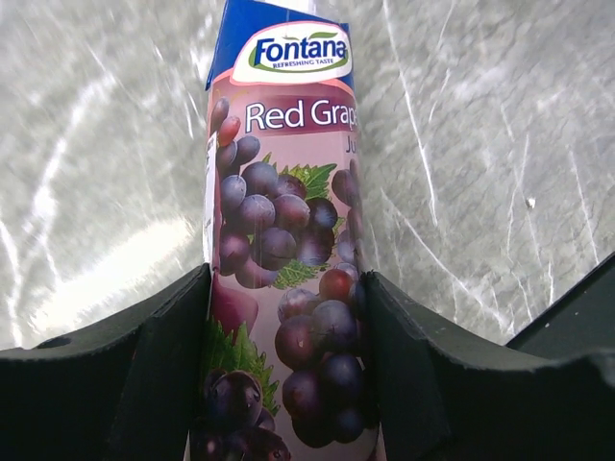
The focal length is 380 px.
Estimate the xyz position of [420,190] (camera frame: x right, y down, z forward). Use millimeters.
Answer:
(83, -31, 274)

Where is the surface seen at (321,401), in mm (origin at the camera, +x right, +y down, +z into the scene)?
(5, 51, 113)

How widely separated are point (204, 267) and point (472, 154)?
0.750 feet

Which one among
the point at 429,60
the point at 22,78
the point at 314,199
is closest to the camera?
the point at 314,199

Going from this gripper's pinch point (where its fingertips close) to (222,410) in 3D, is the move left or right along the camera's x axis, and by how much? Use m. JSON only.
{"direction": "left", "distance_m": 0.019}

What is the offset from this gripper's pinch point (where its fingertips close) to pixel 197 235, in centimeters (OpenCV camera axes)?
(-6.6, -1.6, 9.8)

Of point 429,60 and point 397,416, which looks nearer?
point 397,416

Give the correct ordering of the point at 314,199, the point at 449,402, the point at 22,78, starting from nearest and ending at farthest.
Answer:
the point at 449,402
the point at 314,199
the point at 22,78

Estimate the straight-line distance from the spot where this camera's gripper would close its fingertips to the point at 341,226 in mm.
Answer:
31

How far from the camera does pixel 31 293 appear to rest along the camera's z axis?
0.750 feet

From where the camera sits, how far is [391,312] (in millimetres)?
105

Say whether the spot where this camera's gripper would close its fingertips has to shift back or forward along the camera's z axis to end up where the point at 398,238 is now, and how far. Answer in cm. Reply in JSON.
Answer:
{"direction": "forward", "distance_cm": 12.0}

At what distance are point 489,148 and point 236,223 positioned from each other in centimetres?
23.4

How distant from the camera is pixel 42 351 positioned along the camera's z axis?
0.212ft

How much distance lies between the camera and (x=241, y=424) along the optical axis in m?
0.11

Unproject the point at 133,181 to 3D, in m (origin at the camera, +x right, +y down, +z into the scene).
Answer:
(-0.112, -0.033, 0.243)

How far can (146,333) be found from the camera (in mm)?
85

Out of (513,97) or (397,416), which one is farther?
(513,97)

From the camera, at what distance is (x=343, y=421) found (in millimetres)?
113

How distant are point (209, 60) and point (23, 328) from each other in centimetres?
20.8

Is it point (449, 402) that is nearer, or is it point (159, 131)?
point (449, 402)

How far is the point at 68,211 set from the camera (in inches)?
9.26

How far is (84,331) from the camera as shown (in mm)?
85

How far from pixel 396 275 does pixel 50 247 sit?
0.23m

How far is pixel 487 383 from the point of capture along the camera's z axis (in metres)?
0.05

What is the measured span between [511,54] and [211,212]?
28.4 centimetres

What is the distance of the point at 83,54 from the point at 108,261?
13.7 cm
